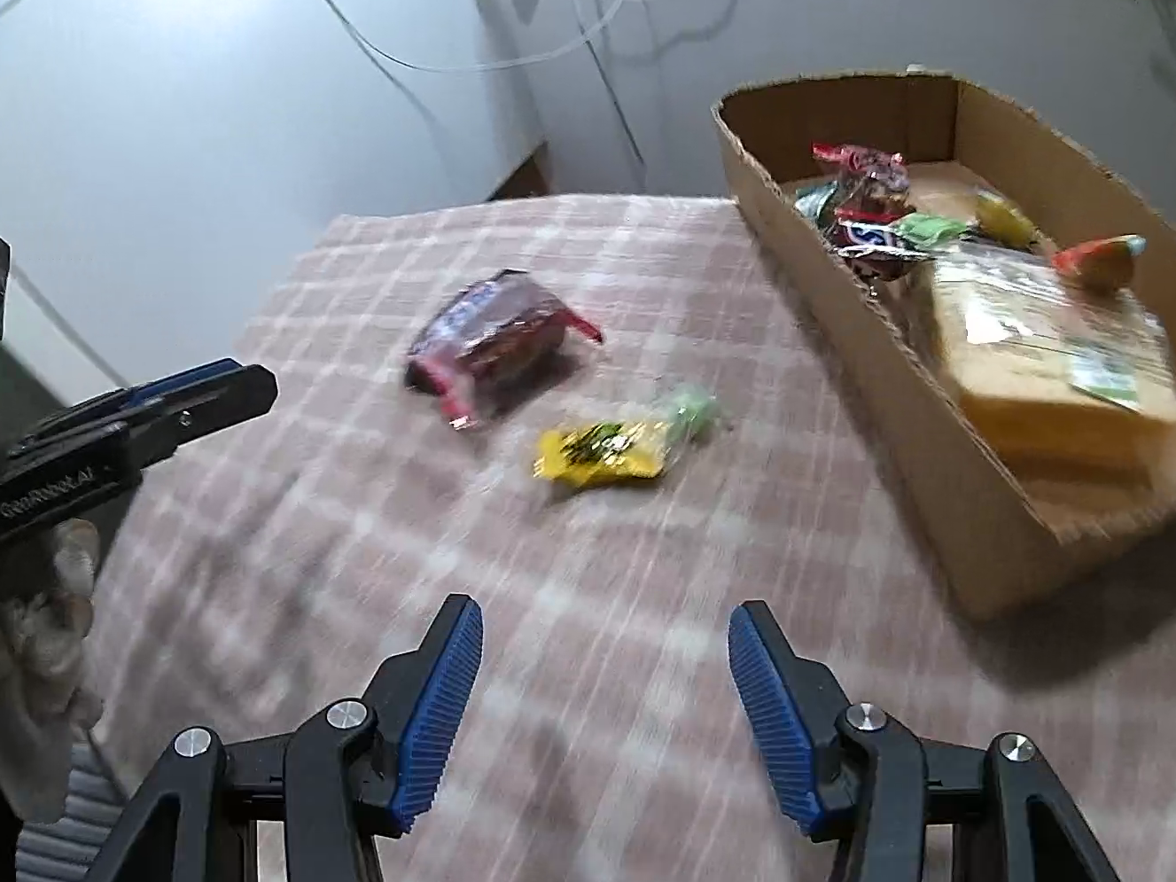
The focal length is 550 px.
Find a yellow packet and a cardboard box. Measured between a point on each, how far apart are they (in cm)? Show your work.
Yellow packet: at (604, 452), depth ≈ 19.1 cm
Cardboard box: at (1008, 544), depth ≈ 9.8 cm
Offset across the image ≈ 9.4 cm
Depth offset = 19.1 - 9.8 = 9.3 cm
Total distance = √(offset across the image² + depth offset²) = √(9.4² + 9.3²) = 13.2 cm
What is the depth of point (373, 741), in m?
0.071
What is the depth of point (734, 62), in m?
0.489
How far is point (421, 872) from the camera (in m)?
0.131
